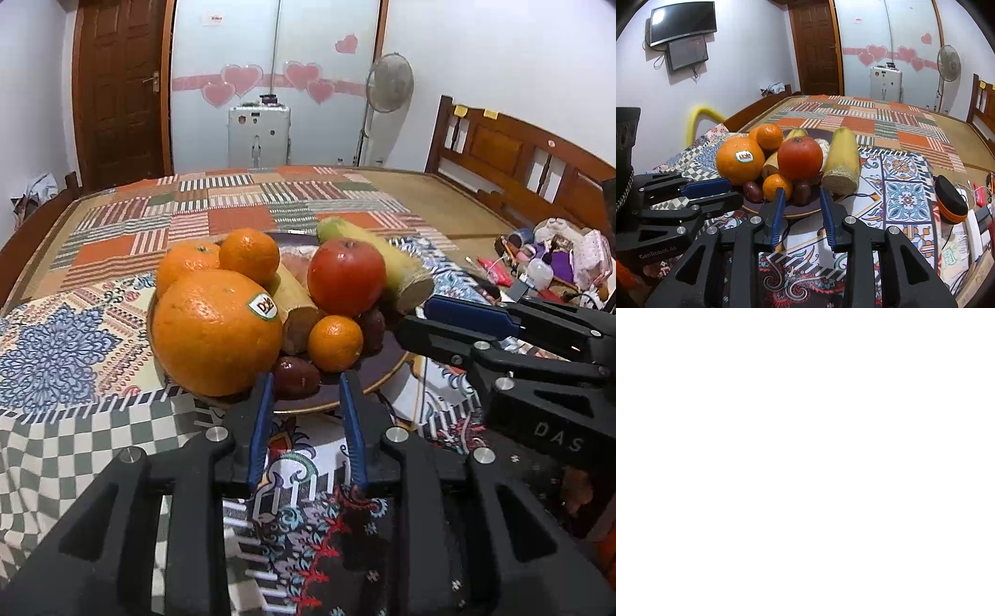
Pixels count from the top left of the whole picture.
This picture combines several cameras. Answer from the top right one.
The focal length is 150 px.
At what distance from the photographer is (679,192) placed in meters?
0.111

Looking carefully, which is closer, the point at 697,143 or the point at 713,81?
the point at 697,143

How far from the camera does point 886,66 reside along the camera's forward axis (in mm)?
1244

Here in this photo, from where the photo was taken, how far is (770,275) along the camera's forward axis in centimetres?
10.3

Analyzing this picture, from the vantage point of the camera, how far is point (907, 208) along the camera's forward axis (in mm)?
138

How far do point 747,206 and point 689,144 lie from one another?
1.297m

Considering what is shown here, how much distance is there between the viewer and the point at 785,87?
1.310 metres

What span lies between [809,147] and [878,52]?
6.739 feet

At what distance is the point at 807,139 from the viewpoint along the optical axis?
152mm

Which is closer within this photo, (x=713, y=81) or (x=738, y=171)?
(x=738, y=171)

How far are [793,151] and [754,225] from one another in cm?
8.5

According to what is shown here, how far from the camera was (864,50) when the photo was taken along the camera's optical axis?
4.609ft

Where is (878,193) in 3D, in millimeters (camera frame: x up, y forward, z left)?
(-47, 169, -100)

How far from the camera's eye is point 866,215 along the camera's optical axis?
0.147 m

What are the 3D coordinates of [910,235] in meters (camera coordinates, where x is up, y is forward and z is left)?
(-0.087, 0.110, -0.120)

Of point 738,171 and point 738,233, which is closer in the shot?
point 738,233

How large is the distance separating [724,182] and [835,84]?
2.704 m
